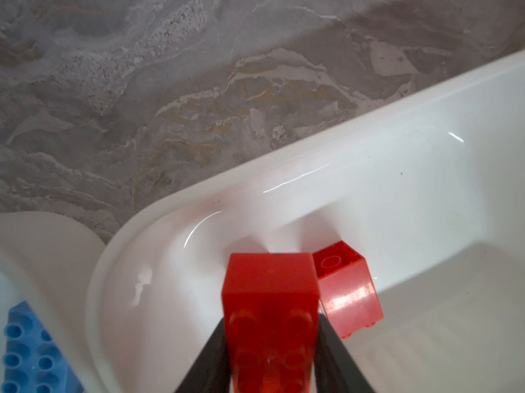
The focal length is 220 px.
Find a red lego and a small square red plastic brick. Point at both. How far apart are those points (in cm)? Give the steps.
Red lego: pixel (271, 295), depth ≈ 7.1 cm
Small square red plastic brick: pixel (349, 299), depth ≈ 12.6 cm
Gap across the image ≈ 5.1 cm
Depth gap = 12.6 − 7.1 = 5.5 cm
Total distance = √(gap across the image² + depth gap²) = √(5.1² + 5.5²) = 7.5 cm
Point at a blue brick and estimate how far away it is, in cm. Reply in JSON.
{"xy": [39, 371], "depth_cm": 12.0}
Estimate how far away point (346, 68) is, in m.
0.143
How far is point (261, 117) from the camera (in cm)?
14.0
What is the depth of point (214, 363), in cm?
6.9
